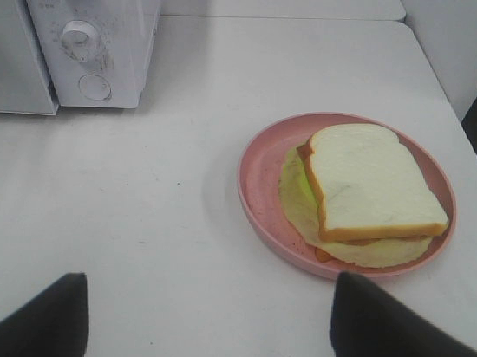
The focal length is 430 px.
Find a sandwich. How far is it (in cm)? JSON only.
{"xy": [356, 197], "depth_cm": 38.9}
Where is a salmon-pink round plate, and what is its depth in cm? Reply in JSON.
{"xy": [262, 159], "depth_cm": 47.1}
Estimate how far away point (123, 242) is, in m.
0.417
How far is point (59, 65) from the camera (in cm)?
47.2
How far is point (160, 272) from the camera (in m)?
0.396
